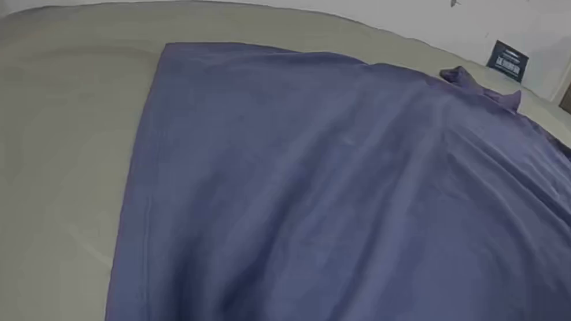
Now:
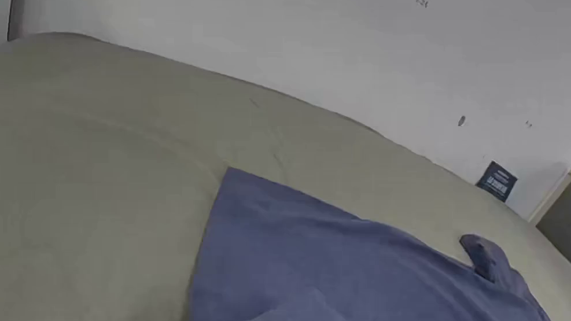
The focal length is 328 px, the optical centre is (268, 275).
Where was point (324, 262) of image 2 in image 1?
[277, 92]
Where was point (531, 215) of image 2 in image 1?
[552, 95]
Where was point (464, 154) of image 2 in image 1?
[465, 36]
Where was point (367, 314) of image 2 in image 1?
[333, 128]
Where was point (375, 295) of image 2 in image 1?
[344, 115]
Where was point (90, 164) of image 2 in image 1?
[42, 76]
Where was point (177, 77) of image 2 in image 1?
[139, 9]
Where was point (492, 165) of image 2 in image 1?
[498, 45]
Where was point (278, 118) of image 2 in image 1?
[245, 17]
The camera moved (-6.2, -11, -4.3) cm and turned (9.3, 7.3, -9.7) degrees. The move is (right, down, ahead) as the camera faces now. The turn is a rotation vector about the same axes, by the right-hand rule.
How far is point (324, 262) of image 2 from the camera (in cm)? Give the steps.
Same point in image 1: (277, 92)
Lens distortion: too large to triangulate
Depth by eye ≈ 34.2 cm
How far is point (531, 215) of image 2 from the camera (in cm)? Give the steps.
Same point in image 1: (552, 95)
Lens distortion: too large to triangulate
Depth by eye ≈ 116.1 cm
